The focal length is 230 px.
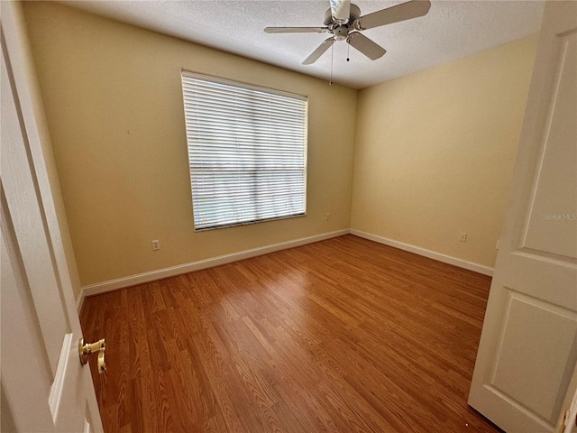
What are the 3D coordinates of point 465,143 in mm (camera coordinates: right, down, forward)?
(2226, -912, 2938)

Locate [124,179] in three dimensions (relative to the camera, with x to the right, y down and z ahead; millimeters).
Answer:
(-1685, -376, 2406)

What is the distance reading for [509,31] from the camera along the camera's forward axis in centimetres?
227

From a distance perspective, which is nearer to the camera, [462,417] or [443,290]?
[462,417]

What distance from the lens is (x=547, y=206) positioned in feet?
3.16

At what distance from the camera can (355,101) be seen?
163 inches

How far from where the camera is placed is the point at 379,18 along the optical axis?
161 cm

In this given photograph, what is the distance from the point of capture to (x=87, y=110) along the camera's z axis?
7.07ft

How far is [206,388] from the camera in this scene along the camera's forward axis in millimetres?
1429

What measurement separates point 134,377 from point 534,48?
448cm

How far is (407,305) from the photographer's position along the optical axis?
2.27 m

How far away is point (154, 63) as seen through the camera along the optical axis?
7.86 feet

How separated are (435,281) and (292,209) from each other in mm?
2145

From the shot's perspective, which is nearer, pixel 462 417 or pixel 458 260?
pixel 462 417

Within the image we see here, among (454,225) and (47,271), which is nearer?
(47,271)

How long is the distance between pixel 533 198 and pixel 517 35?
2.55m

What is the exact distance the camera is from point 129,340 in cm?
181

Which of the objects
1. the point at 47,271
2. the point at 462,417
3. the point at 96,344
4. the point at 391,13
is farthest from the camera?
the point at 391,13

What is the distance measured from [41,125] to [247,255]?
95.4 inches

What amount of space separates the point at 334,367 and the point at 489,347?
34.9 inches

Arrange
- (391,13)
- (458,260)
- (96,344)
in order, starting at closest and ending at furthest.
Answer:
(96,344) → (391,13) → (458,260)

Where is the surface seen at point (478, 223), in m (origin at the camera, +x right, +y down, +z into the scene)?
(2.38, 0.08, 2.93)

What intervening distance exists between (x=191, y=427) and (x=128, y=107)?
2673 mm
